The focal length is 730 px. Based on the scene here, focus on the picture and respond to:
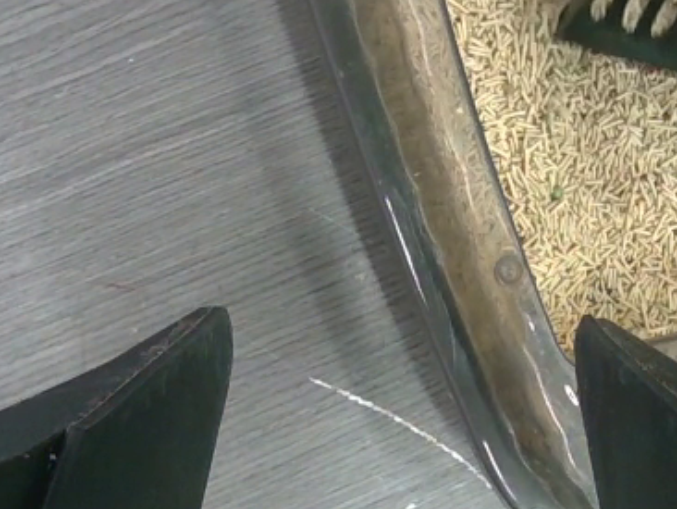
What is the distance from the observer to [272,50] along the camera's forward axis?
0.875ft

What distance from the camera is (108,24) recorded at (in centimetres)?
26.5

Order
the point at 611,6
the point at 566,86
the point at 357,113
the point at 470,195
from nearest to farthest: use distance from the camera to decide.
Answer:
the point at 470,195 → the point at 357,113 → the point at 611,6 → the point at 566,86

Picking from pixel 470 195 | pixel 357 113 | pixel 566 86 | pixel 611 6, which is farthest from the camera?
pixel 566 86

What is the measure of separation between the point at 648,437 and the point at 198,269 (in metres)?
0.191

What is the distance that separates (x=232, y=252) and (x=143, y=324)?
4.0 centimetres

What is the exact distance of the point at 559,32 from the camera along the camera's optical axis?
0.816 ft

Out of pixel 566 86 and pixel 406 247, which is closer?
pixel 406 247

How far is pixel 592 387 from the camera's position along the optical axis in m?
0.132

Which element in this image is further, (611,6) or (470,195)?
(611,6)

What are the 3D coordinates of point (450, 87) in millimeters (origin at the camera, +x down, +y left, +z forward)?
(-42, -28, 179)

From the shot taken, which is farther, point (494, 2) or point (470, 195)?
point (494, 2)

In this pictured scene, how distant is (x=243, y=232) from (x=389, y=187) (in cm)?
8.3

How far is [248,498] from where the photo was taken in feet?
0.874

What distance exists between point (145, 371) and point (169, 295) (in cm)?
15.9

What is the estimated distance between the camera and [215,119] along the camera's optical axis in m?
0.266

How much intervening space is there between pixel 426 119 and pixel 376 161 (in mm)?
24

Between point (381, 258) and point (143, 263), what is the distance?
0.279 ft

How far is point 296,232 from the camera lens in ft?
0.875

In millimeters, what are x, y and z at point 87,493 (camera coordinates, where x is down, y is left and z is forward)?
(28, 29, 88)

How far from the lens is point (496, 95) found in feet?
0.816

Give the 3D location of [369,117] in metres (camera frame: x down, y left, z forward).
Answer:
(-0.037, -0.009, 0.196)

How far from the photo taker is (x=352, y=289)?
0.267 m
